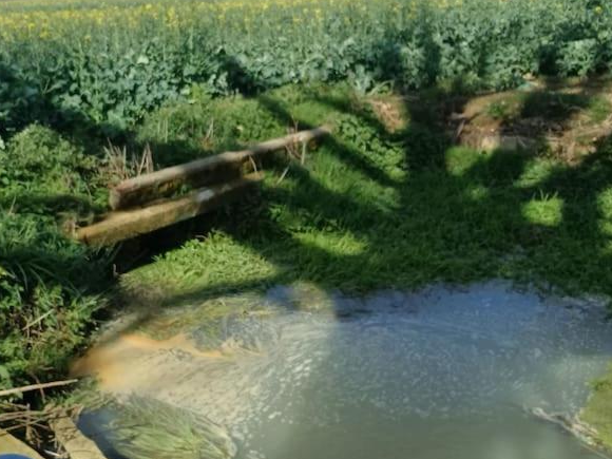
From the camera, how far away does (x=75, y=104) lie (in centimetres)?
662

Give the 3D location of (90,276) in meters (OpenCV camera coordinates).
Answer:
(-1.23, 0.27, 4.92)

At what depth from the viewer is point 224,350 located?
4.44 metres

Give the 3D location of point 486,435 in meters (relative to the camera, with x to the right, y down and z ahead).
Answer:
(0.74, 0.85, 3.63)

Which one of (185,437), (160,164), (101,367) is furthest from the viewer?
(160,164)

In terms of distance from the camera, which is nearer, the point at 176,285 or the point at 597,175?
the point at 176,285

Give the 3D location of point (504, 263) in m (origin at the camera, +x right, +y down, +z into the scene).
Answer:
(1.25, 0.21, 5.55)

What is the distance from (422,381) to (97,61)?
14.4ft

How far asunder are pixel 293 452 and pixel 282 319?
1.34 meters

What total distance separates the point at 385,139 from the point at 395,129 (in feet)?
0.95

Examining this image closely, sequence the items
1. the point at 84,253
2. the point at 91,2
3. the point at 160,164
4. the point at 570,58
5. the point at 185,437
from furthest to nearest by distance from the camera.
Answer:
the point at 91,2, the point at 570,58, the point at 160,164, the point at 84,253, the point at 185,437

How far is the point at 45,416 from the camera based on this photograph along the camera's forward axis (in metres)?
3.63

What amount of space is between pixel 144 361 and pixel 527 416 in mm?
1834

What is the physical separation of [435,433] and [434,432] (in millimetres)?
10

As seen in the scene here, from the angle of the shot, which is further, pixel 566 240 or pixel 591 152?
pixel 591 152

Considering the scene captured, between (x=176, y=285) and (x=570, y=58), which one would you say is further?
(x=570, y=58)

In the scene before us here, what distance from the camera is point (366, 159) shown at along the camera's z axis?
7.30m

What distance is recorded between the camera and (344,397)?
3977mm

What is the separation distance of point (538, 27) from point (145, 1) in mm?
19025

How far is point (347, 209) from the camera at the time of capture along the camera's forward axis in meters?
6.43

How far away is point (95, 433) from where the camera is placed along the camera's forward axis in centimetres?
367

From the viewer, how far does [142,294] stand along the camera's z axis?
515 cm

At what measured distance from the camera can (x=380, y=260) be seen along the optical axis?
5.54 metres
